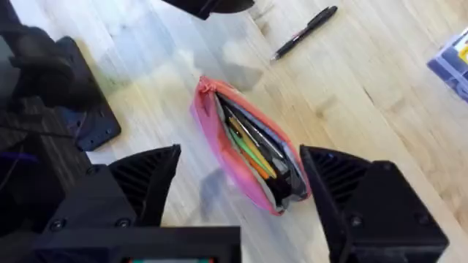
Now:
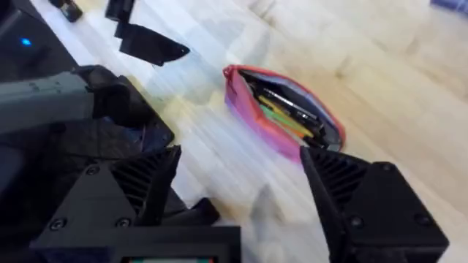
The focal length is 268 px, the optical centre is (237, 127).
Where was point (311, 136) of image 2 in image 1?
[275, 176]
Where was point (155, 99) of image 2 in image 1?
[106, 80]
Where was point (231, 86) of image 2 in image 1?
[201, 100]
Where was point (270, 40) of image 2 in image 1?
[257, 51]
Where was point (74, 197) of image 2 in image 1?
on the gripper
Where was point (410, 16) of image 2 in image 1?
[405, 73]
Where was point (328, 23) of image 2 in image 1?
[324, 52]
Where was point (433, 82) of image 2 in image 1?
[405, 149]
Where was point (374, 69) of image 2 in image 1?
[355, 118]
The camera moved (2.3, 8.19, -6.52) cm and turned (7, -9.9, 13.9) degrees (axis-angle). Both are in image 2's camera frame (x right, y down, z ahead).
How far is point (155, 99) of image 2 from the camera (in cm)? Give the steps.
In image 1: (106, 80)
Lens distortion: small
With the camera's turn undone = (106, 80) rotated by (-7, 9.9, -13.9) degrees = (157, 140)
Parallax in y = 140 − 99 = 41 px
Pixels from centre = 140 − 127 = 13 px
Depth = (focal length × move down − pixels from centre × move ahead) ÷ parallax = (268 × 8.19 − 13 × (-6.52)) ÷ 41 = (2194.92 − (-84.76)) ÷ 41 = 2279.68 ÷ 41 = 55.6 cm
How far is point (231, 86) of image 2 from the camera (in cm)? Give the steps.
In image 1: (201, 100)
Lens distortion: small
With the camera's turn undone = (201, 100) rotated by (-7, 9.9, -13.9) degrees = (246, 136)
Parallax in y = 136 − 86 = 50 px
Pixels from centre = 136 − 127 = 9 px
Depth = (focal length × move down − pixels from centre × move ahead) ÷ parallax = (268 × 8.19 − 9 × (-6.52)) ÷ 50 = (2194.92 − (-58.68)) ÷ 50 = 2253.6 ÷ 50 = 45.1 cm
